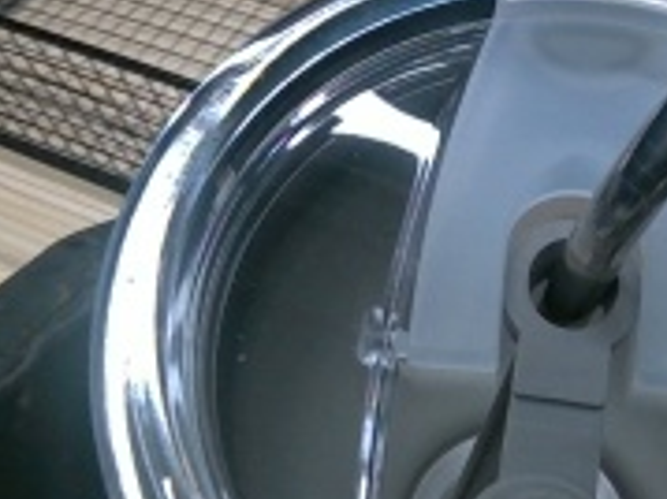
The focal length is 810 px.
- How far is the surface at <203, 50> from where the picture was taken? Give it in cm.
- 43.6 centimeters
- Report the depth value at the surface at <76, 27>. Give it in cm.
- 46.4 centimeters
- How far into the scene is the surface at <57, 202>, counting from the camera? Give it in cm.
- 39.7 centimeters
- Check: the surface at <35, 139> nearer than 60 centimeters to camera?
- yep
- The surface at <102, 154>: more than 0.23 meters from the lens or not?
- yep
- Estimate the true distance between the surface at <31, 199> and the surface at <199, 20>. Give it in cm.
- 12.8 centimeters
